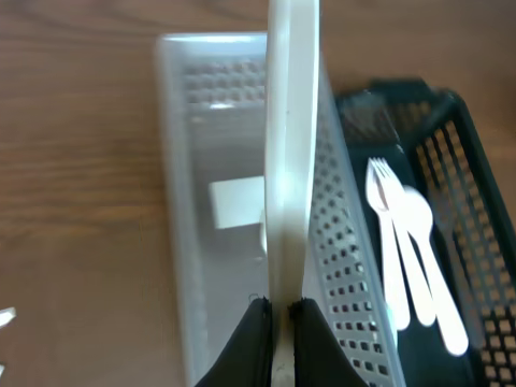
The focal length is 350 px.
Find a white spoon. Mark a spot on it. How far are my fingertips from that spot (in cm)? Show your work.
Where the fingertips would meet: pixel (275, 317), depth ≈ 9.5 cm
White spoon: pixel (418, 219), depth ≈ 33.9 cm
Forward = object depth - fingertip depth = 33.9 - 9.5 = 24.4 cm
Right of the fingertips ≈ 13.6 cm
Down from the fingertips ≈ -0.8 cm
Straight-line distance = √(forward² + right² + down²) = √(24.4² + 13.6² + (-0.8)²) = 27.9 cm
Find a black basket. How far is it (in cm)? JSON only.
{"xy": [438, 161], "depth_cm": 33.3}
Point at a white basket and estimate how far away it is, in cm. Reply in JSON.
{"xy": [210, 63], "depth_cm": 29.8}
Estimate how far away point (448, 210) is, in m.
0.325
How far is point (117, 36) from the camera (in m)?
0.364
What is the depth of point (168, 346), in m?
0.278
